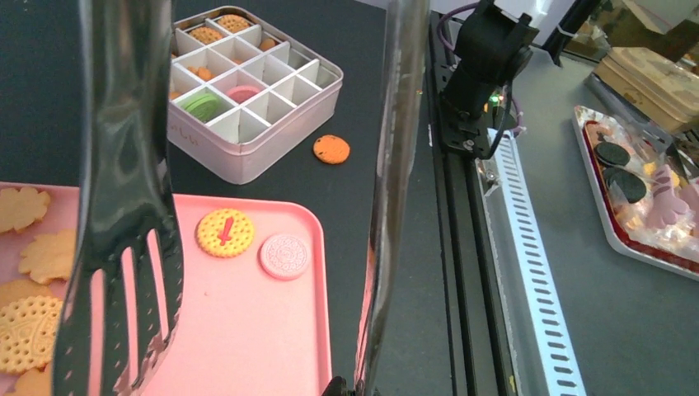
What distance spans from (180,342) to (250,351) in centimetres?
5.0

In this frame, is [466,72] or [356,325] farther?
[466,72]

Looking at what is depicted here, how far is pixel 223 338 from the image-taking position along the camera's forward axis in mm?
268

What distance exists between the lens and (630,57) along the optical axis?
26.54 inches

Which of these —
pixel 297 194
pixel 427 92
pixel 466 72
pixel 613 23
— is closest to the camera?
pixel 297 194

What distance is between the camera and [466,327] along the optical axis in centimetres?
32.6

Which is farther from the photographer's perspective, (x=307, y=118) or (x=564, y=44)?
(x=564, y=44)

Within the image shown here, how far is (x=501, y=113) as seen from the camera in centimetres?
55.7

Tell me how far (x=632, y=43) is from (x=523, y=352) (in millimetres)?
3226

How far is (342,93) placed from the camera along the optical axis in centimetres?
48.9

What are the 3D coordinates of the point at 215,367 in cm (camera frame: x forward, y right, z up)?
(25.5, -9.8, -11.9)

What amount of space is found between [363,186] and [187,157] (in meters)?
0.185

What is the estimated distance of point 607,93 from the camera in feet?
2.076

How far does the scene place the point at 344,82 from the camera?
504mm

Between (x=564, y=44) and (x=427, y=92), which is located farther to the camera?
(x=564, y=44)

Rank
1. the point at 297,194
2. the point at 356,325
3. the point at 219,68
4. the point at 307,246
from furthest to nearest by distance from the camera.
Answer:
the point at 219,68 → the point at 297,194 → the point at 307,246 → the point at 356,325

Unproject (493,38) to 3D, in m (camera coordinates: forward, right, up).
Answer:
(0.406, 0.161, 0.185)

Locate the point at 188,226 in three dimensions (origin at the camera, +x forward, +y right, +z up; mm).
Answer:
(313, -143, -22)

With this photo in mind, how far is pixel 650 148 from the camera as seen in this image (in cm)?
54.1

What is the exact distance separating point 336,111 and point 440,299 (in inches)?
10.33

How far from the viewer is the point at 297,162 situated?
395 mm

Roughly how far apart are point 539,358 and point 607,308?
118 mm

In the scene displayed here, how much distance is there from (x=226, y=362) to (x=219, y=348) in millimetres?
11
